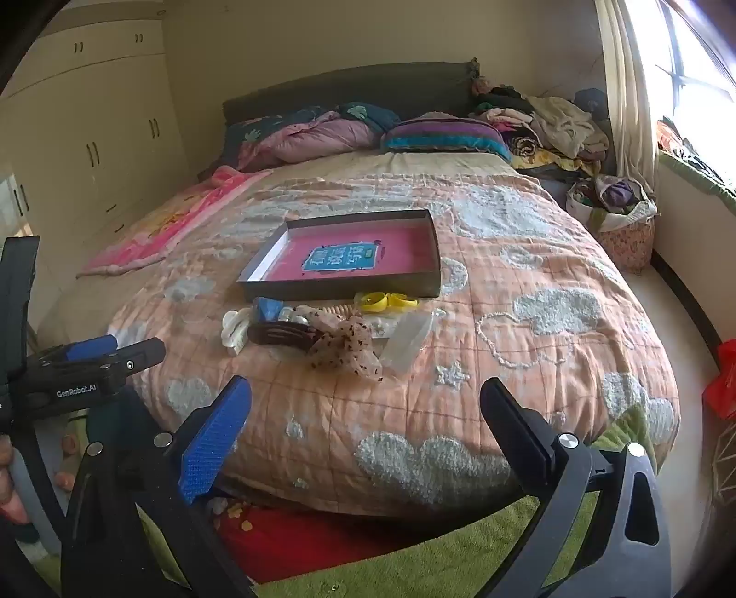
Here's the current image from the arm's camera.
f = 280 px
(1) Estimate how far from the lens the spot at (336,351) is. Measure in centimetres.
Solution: 30.3 cm
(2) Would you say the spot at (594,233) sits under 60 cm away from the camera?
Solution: no
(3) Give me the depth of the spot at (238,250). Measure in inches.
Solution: 22.6 in
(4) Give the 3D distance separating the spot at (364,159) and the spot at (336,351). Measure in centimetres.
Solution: 112.1 cm
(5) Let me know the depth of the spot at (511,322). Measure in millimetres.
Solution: 326 mm
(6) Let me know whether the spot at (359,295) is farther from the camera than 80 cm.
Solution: no
